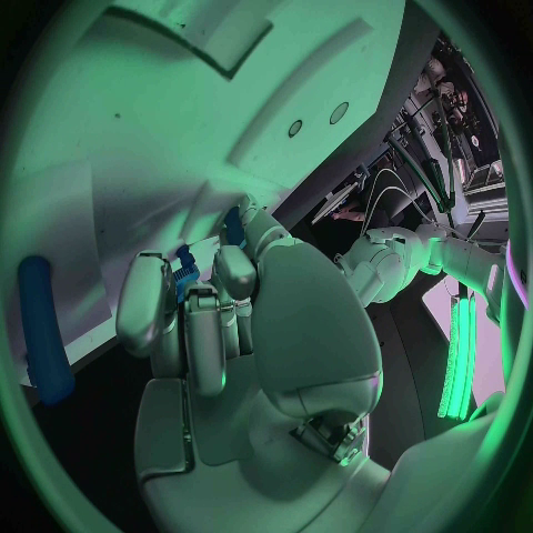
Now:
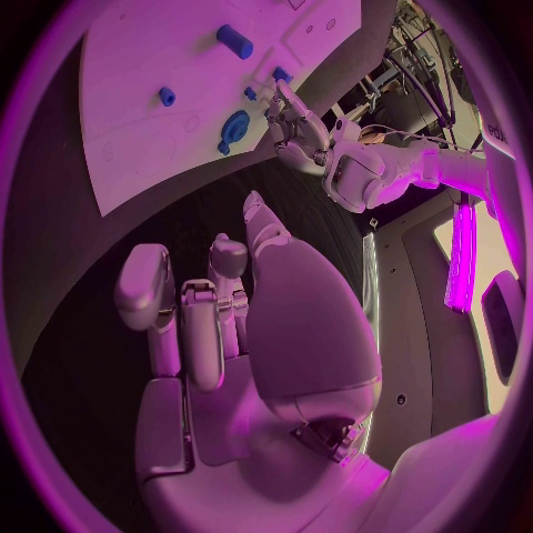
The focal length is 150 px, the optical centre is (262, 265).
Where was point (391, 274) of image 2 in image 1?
[379, 349]
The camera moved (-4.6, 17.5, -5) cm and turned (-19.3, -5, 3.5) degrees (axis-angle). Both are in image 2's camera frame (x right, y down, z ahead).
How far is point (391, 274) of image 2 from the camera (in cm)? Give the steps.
In image 1: (379, 349)
Lens distortion: too large to triangulate
Estimated depth ≈ 171.6 cm
